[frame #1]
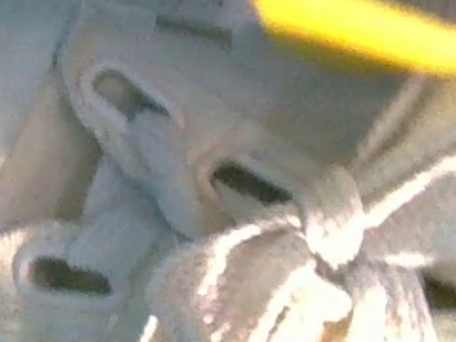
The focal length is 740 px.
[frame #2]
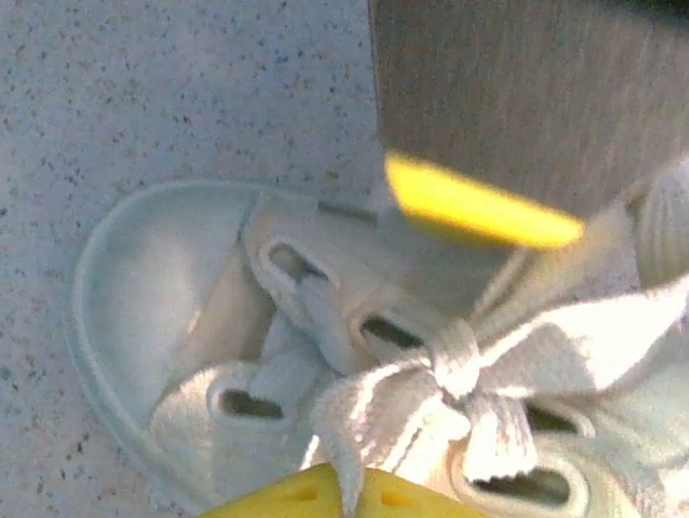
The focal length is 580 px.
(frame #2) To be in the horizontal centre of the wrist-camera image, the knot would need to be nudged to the left.
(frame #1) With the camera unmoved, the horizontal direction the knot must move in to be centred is left.
